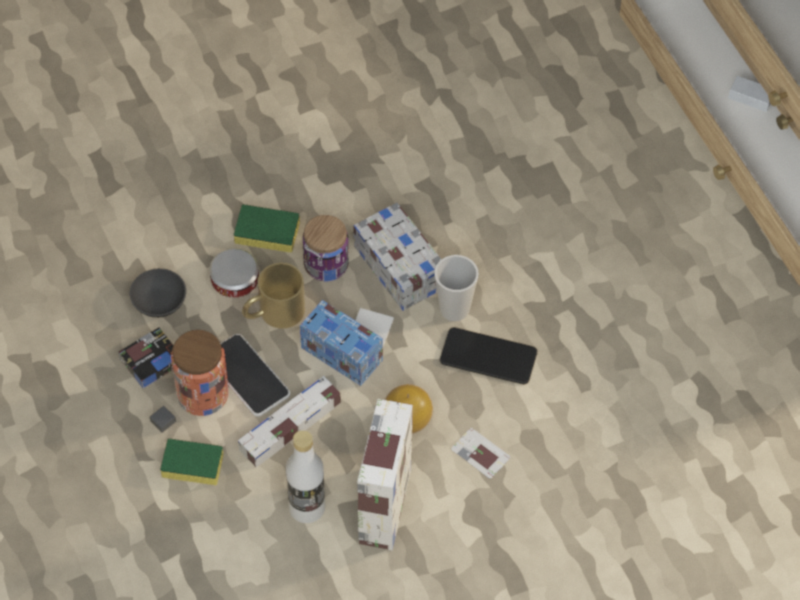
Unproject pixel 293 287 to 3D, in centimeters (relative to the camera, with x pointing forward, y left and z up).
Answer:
(394.8, 18.4, 2.2)

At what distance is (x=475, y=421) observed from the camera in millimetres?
3835

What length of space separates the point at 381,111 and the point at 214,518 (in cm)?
87.3

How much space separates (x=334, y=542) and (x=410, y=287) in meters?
0.47

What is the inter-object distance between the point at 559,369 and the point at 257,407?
51.7 cm

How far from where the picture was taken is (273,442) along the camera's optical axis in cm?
377.0

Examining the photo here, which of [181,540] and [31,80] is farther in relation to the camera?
[31,80]

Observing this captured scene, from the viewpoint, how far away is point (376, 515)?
3.61 metres

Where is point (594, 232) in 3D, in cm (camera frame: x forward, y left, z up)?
(404.0, -34.4, 11.9)

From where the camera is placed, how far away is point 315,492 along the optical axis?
11.979ft

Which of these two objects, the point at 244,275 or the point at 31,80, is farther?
the point at 31,80

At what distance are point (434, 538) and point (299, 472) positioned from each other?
0.27 meters

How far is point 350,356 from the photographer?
3.81 m

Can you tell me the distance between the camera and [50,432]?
381.9 cm

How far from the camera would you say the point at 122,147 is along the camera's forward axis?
4133 mm

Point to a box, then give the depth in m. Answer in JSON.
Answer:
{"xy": [398, 255], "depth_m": 3.930}

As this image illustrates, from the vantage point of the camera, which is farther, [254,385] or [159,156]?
[159,156]

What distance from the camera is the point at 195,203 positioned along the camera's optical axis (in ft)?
13.35
